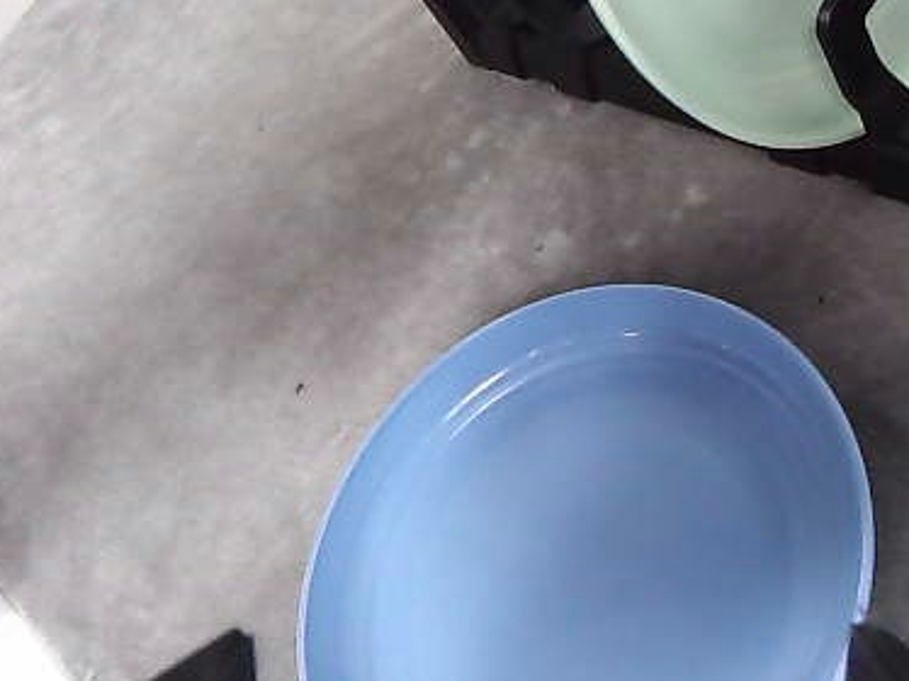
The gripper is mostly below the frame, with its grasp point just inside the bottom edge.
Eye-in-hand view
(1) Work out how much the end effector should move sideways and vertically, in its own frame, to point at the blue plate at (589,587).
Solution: right by 0.013 meters, then down by 0.114 meters
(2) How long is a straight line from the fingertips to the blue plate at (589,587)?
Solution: 0.236 meters
